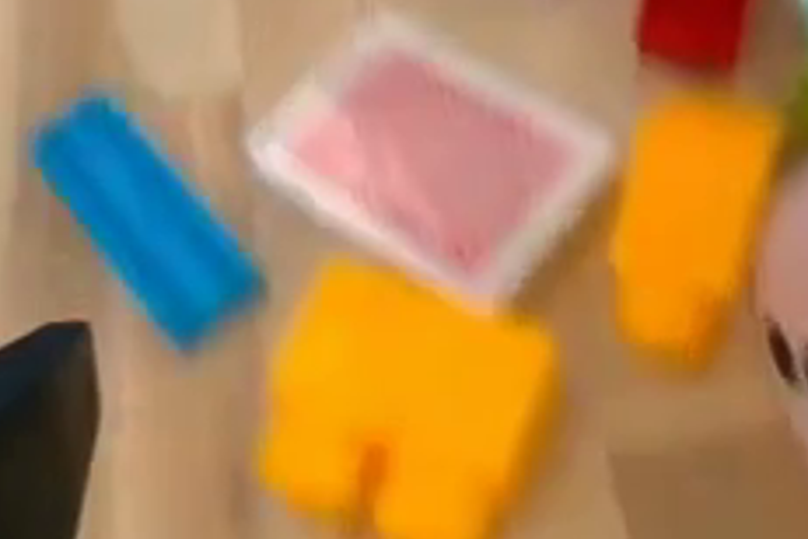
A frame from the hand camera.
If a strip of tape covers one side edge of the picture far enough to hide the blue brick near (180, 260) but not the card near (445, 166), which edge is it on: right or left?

Left

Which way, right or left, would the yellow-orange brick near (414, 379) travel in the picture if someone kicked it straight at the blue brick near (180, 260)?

Left

